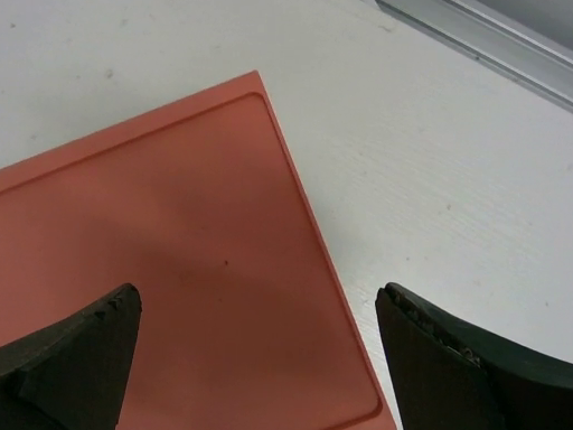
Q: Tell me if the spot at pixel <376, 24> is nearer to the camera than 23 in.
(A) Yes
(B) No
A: (A) Yes
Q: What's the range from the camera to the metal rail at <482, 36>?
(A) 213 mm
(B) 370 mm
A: (B) 370 mm
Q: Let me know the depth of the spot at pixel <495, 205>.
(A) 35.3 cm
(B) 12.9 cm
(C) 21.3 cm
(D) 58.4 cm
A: (A) 35.3 cm
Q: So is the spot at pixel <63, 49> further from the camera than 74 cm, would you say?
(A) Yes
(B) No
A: (B) No
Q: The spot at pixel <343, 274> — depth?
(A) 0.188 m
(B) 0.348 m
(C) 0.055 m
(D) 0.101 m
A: (B) 0.348 m
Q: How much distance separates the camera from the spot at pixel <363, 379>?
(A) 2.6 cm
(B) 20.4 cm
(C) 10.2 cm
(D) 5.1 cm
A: (B) 20.4 cm
